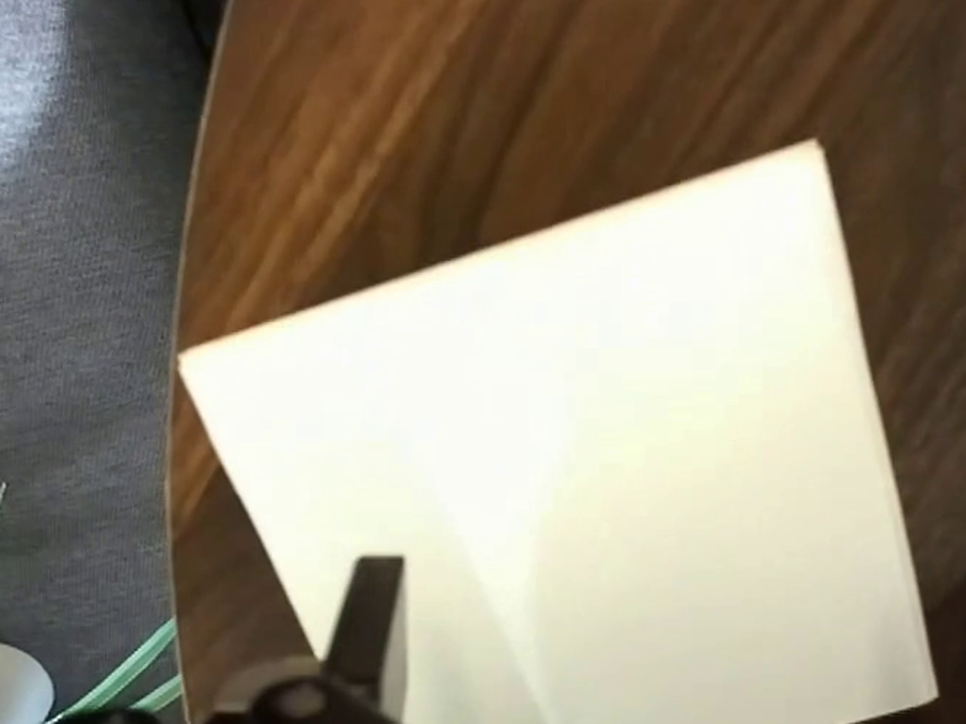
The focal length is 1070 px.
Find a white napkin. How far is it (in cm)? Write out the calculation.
Position in the image: (563, 420)
Endpoints: (298, 612), (879, 417)
Size in pixels = √((879 − 298)² + (612 − 417)²) = 613 px
Real size ≈ 12.2 cm
Depth = focal length × real size / size in pixels = 1070 × 12.2 / 613 = 21.3 cm
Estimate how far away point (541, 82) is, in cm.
18.2
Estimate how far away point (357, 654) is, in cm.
12.7
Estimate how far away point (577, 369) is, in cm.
20.2
